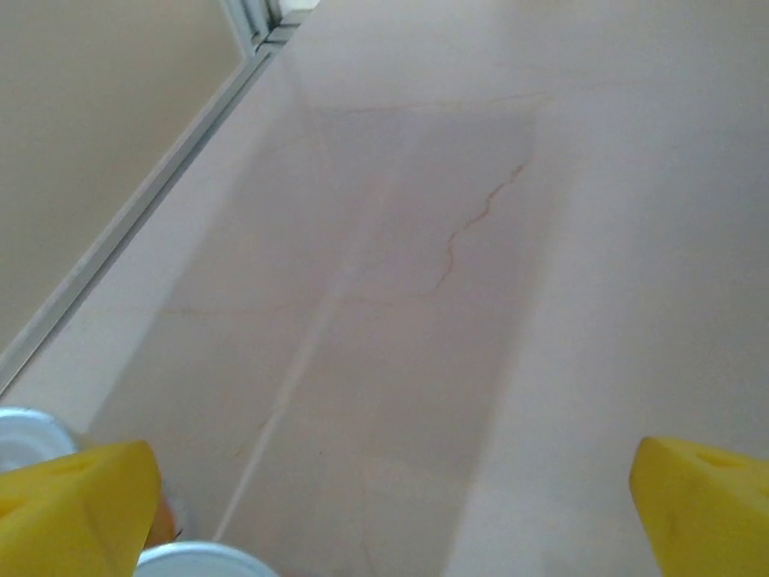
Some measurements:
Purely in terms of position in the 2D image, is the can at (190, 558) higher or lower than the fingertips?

The can at (190, 558) is lower in the 2D image.

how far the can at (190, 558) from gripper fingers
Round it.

About 0.06 metres from the can at (190, 558).

